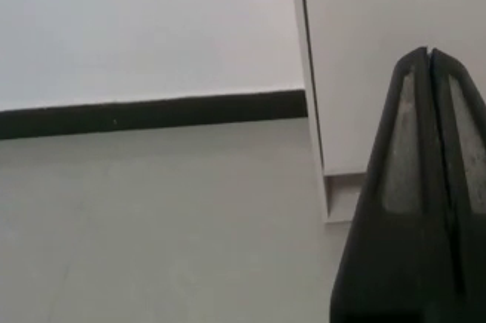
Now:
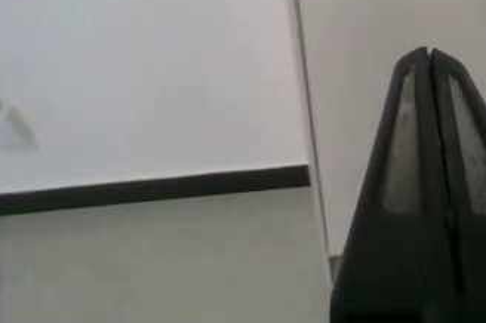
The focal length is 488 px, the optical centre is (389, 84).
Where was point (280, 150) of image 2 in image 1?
[272, 74]
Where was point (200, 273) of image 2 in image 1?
[176, 207]
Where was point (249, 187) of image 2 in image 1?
[236, 117]
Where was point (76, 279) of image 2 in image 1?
[31, 211]
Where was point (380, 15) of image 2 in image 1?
out of view
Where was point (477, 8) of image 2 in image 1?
out of view
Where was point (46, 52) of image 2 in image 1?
out of view
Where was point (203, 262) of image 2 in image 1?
[180, 196]
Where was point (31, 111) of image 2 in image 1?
out of view
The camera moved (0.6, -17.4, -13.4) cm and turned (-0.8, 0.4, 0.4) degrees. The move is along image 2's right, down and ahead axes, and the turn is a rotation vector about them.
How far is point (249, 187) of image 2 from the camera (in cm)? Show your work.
Match in image 1: (236, 117)
Lens distortion: small
Without the rotation = (236, 117) rotated by (0.8, -0.4, -0.4) degrees = (233, 111)
Parallax in y = 111 - 187 = -76 px
Pixels from centre = 111 - 84 = 27 px
Depth = (focal length * move down - pixels from centre * move ahead) / parallax = (488 * (-17.4) - 27 * (-13.4)) / (-76) = (-8491.2 - (-361.8)) / (-76) = -8129.4 / (-76) = 107.0 cm
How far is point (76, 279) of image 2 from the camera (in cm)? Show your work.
Match in image 1: (31, 211)
Lens distortion: small
Without the rotation = (31, 211) rotated by (0.8, -0.4, -0.4) degrees = (28, 207)
Parallax in y = 207 - 279 = -72 px
Pixels from centre = 207 - 84 = 123 px
Depth = (focal length * move down - pixels from centre * move ahead) / parallax = (488 * (-17.4) - 123 * (-13.4)) / (-72) = (-8491.2 - (-1648.2)) / (-72) = -6843 / (-72) = 95.0 cm
